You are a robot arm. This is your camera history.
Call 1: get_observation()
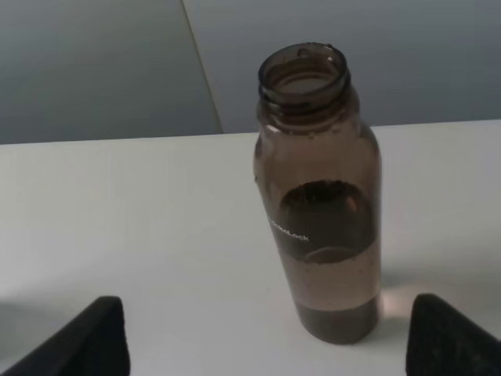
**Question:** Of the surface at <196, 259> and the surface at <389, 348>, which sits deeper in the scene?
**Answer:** the surface at <196, 259>

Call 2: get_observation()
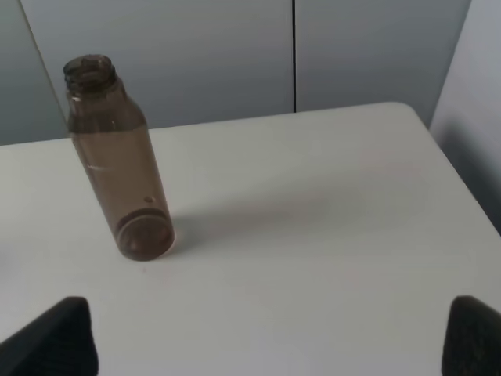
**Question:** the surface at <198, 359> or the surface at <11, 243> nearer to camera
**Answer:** the surface at <198, 359>

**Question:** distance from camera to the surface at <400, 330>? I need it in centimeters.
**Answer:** about 43.4 cm

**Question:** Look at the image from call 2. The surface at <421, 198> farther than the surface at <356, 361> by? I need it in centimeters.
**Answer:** about 15.2 cm

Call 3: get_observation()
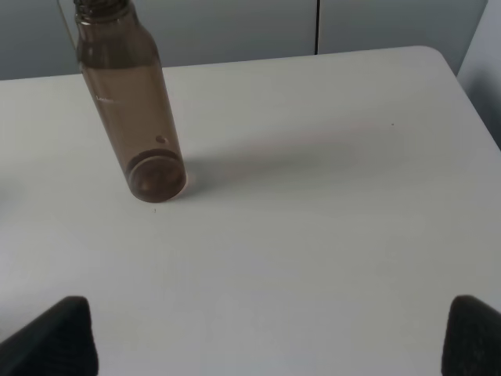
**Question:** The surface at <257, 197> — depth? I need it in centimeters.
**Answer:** about 49.7 cm

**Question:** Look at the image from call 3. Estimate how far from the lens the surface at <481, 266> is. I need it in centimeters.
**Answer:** about 43.1 cm

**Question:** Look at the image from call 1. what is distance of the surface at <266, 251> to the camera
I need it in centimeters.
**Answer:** about 42.4 cm

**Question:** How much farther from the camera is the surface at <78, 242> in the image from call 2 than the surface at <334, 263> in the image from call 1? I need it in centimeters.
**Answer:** 26.4 cm

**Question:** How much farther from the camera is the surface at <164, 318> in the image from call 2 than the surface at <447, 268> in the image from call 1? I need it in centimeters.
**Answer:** 6.6 cm

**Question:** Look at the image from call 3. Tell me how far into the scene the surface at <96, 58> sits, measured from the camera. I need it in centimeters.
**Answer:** about 36.8 cm

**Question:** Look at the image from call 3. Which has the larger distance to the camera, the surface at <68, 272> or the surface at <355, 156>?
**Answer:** the surface at <355, 156>

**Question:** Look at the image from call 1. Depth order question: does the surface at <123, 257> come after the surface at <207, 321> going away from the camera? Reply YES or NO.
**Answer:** YES

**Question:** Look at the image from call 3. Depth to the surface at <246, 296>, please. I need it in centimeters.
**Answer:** about 41.5 cm

